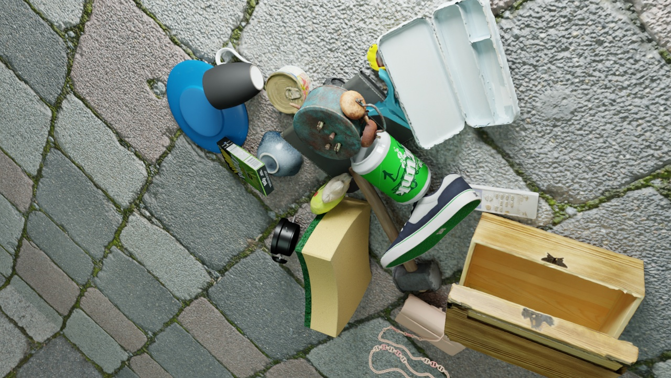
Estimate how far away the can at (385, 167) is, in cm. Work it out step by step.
Opposite edges: (361, 147), (422, 197)
Real size ≈ 14.1 cm
Size in the image = √((422 − 361)² + (197 − 147)²) = 79 px
Focal length ≈ 480 px
Distance = focal length × real size / size in the image = 480 × 14.1 / 79 = 85.7 cm
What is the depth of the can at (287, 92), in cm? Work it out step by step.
Opposite edges: (301, 69), (273, 106)
Real size ≈ 9.0 cm
Size in the image = √((301 − 273)² + (106 − 69)²) = 46 px
Distance = focal length × real size / size in the image = 480 × 9.0 / 46 = 93.9 cm
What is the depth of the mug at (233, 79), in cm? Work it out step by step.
Opposite edges: (215, 54), (263, 88)
Real size ≈ 11.6 cm
Size in the image = √((263 − 215)² + (88 − 54)²) = 59 px
Distance = focal length × real size / size in the image = 480 × 11.6 / 59 = 94.4 cm
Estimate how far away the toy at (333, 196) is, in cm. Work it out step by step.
Opposite edges: (310, 209), (352, 177)
Real size ≈ 10.2 cm
Size in the image = √((352 − 310)² + (209 − 177)²) = 53 px
Distance = focal length × real size / size in the image = 480 × 10.2 / 53 = 92.4 cm
